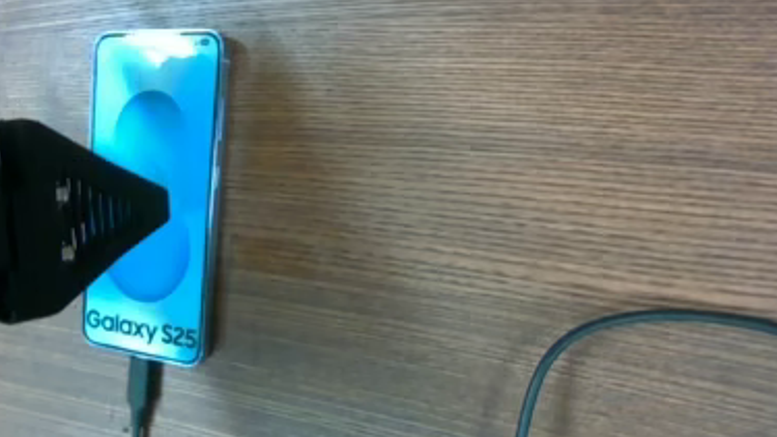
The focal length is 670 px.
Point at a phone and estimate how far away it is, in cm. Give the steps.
Location: (160, 69)
Edge pixels: (146, 358), (161, 31)
Size in the image = √((161 - 146)² + (358 - 31)²) = 327 px
Real size ≈ 14.6 cm
Distance from the camera = focal length · real size / size in the image = 670 · 14.6 / 327 = 29.9 cm
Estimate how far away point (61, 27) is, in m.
0.327
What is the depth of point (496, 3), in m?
0.247
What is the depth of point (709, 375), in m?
0.226
